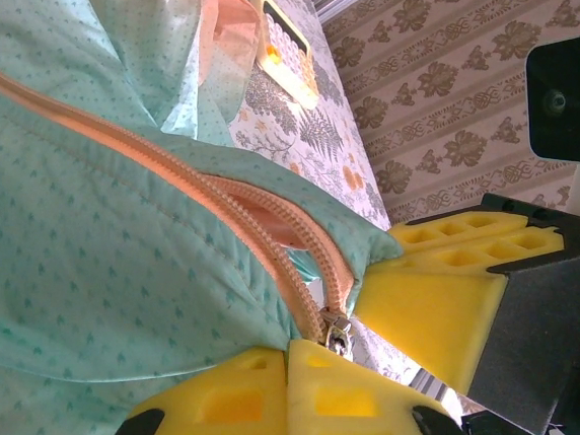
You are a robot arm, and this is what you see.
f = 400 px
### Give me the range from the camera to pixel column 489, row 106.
68.6cm

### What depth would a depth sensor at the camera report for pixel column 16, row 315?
11.0cm

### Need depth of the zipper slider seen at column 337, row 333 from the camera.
9.5cm

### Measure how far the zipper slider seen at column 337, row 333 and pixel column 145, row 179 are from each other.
6.0cm

